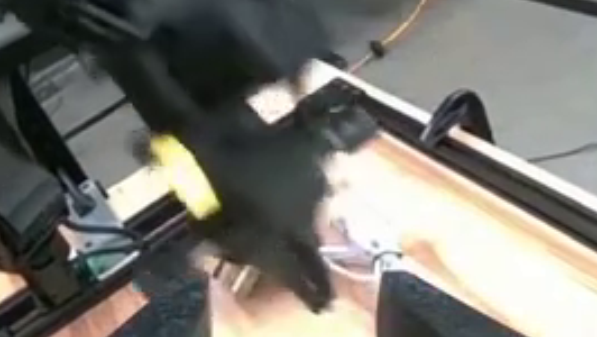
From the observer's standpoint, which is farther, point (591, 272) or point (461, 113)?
point (461, 113)

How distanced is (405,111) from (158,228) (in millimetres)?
285

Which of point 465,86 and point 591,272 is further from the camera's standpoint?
point 465,86

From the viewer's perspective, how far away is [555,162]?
1951mm

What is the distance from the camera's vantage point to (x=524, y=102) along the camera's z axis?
7.211ft

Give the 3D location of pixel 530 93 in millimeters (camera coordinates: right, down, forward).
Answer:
(681, -222, 2215)

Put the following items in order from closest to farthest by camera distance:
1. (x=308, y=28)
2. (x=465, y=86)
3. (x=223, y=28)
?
1. (x=223, y=28)
2. (x=308, y=28)
3. (x=465, y=86)

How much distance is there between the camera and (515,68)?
7.692ft

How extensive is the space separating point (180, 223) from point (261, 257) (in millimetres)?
329

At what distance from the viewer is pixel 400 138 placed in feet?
2.498

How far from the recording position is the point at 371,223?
0.654m

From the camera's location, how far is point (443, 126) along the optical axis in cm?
71.2

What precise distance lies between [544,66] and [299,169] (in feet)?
6.783

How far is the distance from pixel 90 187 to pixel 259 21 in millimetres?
544

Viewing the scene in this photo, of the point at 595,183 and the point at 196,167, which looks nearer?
the point at 196,167

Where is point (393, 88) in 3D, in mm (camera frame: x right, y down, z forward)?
(315, -268, 2487)

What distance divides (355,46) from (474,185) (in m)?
2.185

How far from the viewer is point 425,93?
2400 mm

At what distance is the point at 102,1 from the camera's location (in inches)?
14.74

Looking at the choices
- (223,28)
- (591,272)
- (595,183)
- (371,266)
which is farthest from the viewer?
(595,183)

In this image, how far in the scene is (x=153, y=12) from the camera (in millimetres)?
374

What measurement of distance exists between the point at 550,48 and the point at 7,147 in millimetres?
2066

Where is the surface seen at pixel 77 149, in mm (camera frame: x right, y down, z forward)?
(-857, -75, 2761)
